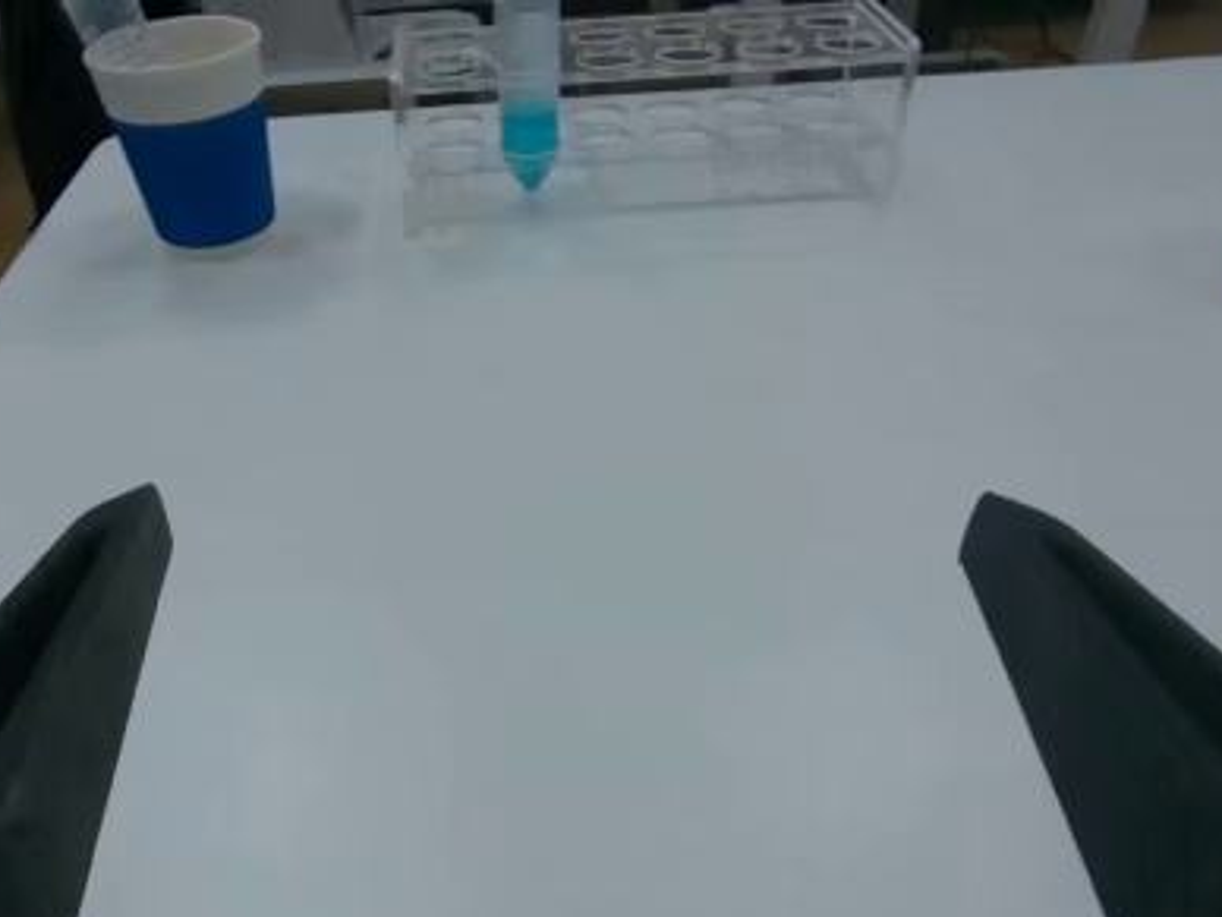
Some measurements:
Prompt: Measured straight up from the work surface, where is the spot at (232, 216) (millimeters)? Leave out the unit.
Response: 21

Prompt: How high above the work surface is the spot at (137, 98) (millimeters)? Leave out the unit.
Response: 80

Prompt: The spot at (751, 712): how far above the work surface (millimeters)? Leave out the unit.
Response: 0

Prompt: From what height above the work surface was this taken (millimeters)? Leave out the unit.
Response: 228

